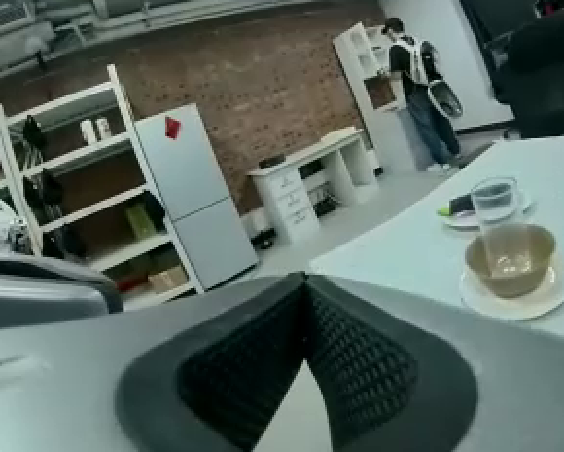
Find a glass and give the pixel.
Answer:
[496, 203]

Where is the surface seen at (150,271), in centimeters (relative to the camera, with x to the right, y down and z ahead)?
(-123.6, 47.2, 280.1)

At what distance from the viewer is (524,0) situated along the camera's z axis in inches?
81.55

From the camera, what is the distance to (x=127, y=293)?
264.6cm

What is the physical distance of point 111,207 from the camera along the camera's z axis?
263.3 centimetres

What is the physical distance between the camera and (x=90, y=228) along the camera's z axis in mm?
2589

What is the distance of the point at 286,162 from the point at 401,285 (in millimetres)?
2428

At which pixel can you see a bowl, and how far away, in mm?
(512,260), 317 mm

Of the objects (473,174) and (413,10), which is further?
(413,10)

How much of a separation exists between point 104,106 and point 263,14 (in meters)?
2.103

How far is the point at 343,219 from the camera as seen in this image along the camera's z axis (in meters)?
2.916

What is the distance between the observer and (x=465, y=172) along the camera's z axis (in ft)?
2.294

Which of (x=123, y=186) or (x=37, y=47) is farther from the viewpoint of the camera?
(x=123, y=186)

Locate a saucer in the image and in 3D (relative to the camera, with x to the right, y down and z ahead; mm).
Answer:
(561,291), at (314, 100, 270)

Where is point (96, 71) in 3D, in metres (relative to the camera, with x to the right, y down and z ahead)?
(-1.902, -1.403, 2.400)

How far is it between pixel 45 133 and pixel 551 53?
3638 millimetres

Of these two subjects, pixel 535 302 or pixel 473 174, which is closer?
pixel 535 302

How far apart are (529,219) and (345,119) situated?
11.088ft

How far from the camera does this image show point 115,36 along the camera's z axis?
2.206 m

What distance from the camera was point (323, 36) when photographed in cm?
320.8
